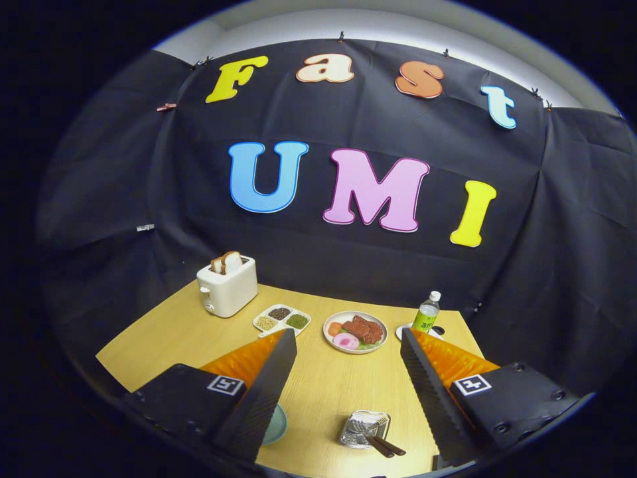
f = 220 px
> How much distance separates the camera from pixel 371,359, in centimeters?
49.6 cm
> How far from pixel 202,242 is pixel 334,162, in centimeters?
72.4 cm
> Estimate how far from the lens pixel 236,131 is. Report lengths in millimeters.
739 mm
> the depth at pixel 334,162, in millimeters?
713 mm
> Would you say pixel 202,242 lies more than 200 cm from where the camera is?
no
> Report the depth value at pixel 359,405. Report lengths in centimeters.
33.7 cm
